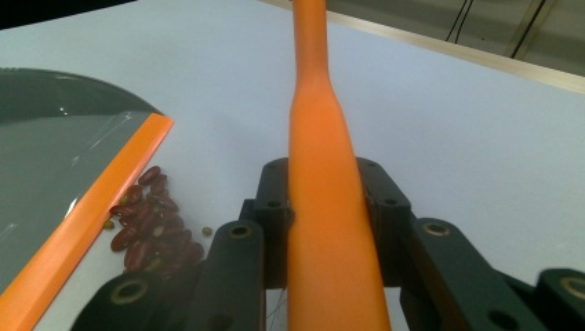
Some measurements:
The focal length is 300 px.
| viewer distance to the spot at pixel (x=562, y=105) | 251 millimeters |
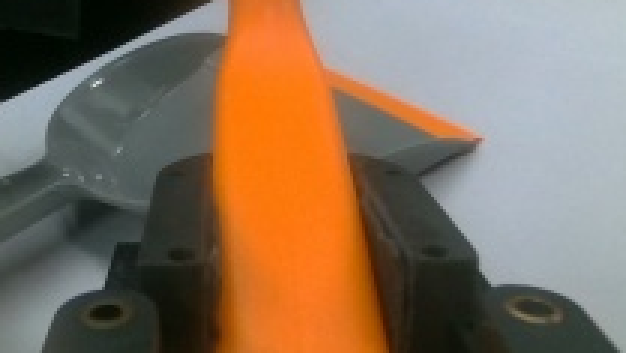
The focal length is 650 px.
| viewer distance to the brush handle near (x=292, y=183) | 92 millimeters |
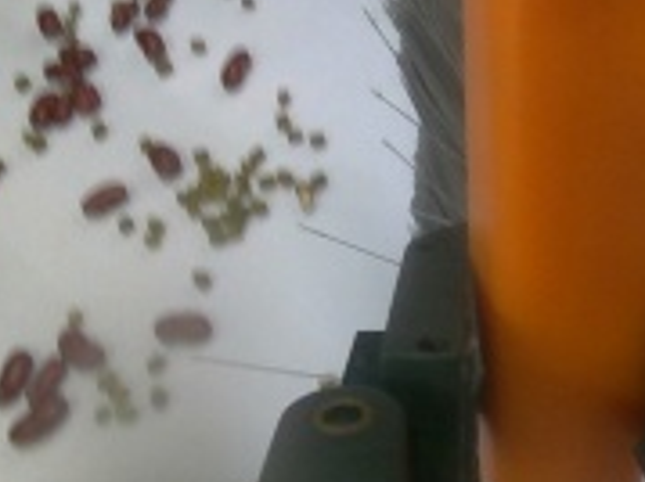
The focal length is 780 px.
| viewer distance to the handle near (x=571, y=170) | 73 millimeters |
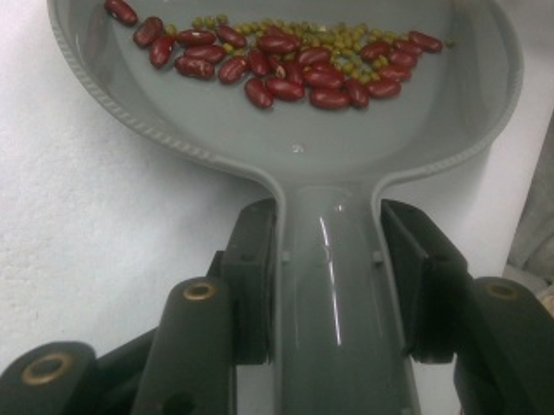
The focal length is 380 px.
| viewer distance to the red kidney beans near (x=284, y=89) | 146 millimeters |
